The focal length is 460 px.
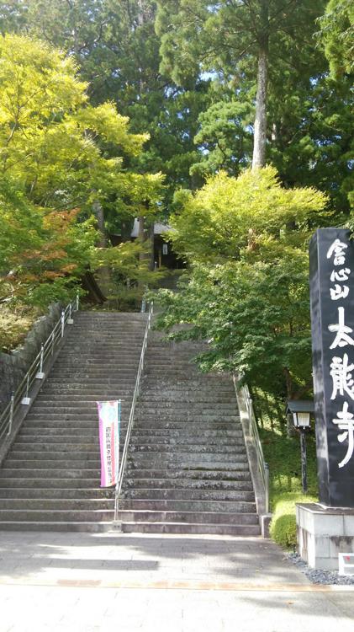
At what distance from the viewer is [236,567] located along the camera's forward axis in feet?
19.8

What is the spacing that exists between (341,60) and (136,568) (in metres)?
12.6

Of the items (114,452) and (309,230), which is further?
(309,230)

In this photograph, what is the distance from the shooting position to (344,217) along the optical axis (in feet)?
55.8

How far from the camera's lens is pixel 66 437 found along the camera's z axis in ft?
34.8

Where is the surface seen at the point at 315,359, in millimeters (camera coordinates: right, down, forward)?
(1975, 617, 6586)

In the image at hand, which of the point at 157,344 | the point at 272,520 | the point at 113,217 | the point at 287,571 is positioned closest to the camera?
the point at 287,571

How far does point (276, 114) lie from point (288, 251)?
9644 mm

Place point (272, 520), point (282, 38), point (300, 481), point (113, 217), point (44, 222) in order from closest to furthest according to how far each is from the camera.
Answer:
point (272, 520)
point (300, 481)
point (44, 222)
point (282, 38)
point (113, 217)

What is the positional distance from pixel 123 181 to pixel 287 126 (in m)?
9.60

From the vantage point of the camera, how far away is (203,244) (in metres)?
15.3

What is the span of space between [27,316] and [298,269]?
8.25m

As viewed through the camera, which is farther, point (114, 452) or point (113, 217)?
point (113, 217)

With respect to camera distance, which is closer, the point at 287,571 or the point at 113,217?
the point at 287,571

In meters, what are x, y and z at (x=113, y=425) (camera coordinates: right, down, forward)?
(-1.16, 1.98, 8.39)

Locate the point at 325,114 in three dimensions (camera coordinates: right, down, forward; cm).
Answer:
(646, -874, 2006)

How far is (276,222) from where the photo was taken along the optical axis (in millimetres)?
14055

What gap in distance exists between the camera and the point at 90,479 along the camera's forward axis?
368 inches

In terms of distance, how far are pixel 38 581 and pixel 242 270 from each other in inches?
325

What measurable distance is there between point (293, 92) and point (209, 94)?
559cm

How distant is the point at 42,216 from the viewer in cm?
1092

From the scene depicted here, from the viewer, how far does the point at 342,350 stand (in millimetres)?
6277

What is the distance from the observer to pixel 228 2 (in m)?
17.3
